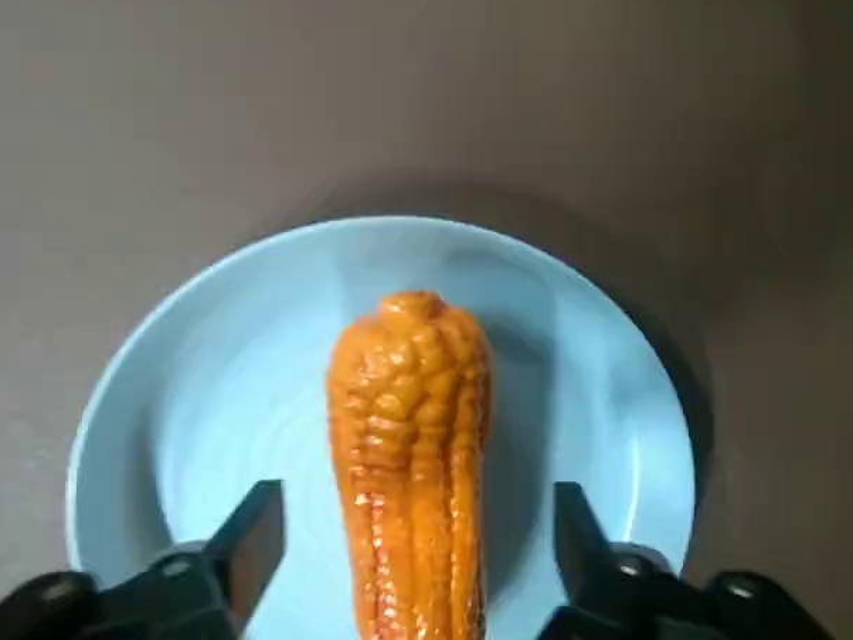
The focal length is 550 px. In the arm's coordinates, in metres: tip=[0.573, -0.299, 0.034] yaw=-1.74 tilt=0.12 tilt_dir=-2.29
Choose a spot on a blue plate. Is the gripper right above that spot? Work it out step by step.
Blue plate: pixel (206, 407)
Going straight down, the gripper lands at: (422, 494)
Gap right in the picture ≈ -0.066 m
Gap up in the picture ≈ 0.020 m
Picture right, in the arm's axes = (cos(yaw), sin(yaw)) = (cos(-1.74), sin(-1.74)) = (-0.168, -0.986)
Picture up, in the arm's axes = (-sin(yaw), cos(yaw)) = (0.986, -0.168)
Move = gap right × picture right + gap up × picture up = -0.066 × (-0.168, -0.986) + 0.020 × (0.986, -0.168) = (0.031, 0.062) m
Goal = tip + move = (0.573, -0.299) + (0.031, 0.062) = (0.604, -0.237) m
Length of the move = √(0.031² + 0.062²) = 0.069 m
Lined up (within 0.02 m)? 0.069 ≥ 0.02, so no
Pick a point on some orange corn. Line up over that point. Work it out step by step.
Orange corn: pixel (411, 367)
Going straight down, the gripper lands at: (422, 494)
Gap right in the picture ≈ -0.002 m
Gap up in the picture ≈ 0.043 m
Picture right, in the arm's axes = (cos(yaw), sin(yaw)) = (cos(-1.74), sin(-1.74)) = (-0.168, -0.986)
Picture up, in the arm's axes = (-sin(yaw), cos(yaw)) = (0.986, -0.168)
Move = gap right × picture right + gap up × picture up = -0.002 × (-0.168, -0.986) + 0.043 × (0.986, -0.168) = (0.043, -0.005) m
Goal = tip + move = (0.573, -0.299) + (0.043, -0.005) = (0.616, -0.304) m
Length of the move = √(0.043² + (-0.005)²) = 0.043 m
Already lined up (within 0.02 m)? 0.043 ≥ 0.02, so no
